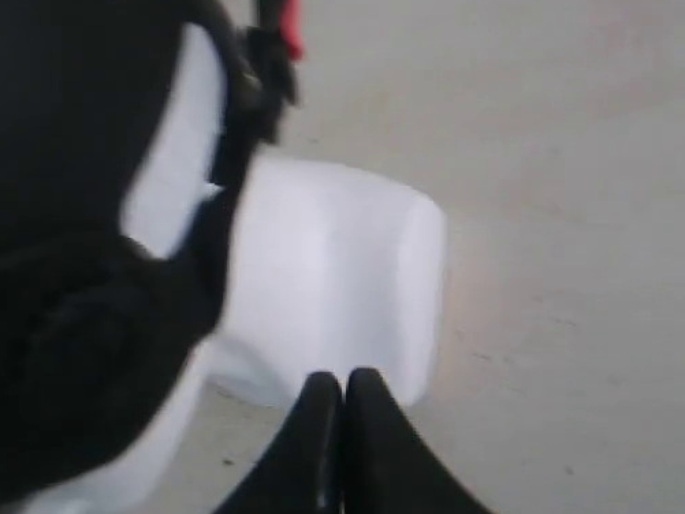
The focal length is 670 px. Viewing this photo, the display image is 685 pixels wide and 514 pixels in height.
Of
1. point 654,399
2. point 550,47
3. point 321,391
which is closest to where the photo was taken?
point 321,391

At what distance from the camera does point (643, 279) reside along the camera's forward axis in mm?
347

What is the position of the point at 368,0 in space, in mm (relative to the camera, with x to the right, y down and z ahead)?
(18, -177, 462)

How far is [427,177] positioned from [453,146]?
2.4cm

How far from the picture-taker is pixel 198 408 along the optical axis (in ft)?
1.579

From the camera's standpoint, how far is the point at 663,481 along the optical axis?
1.074ft

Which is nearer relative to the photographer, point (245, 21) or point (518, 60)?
point (518, 60)

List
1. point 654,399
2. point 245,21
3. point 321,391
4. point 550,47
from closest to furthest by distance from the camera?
point 321,391
point 654,399
point 550,47
point 245,21

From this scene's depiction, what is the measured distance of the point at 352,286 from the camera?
1.149 feet

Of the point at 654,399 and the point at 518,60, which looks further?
the point at 518,60

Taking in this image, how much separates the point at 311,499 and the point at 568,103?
1.147 feet

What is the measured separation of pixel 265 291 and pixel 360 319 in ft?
0.181

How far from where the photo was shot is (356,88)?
45.6 centimetres

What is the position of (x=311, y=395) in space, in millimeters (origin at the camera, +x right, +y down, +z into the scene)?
(-5, 22, 105)

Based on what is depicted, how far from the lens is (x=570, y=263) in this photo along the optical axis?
36.6 cm

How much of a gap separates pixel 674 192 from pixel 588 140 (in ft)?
0.174

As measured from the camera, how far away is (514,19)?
40.4 cm

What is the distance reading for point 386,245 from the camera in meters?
0.350

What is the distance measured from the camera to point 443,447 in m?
0.386

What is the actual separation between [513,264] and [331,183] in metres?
0.113

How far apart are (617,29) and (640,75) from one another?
31 mm

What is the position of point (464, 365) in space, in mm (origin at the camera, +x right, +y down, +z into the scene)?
(70, 62, 388)

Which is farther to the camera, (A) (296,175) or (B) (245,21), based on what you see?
(B) (245,21)
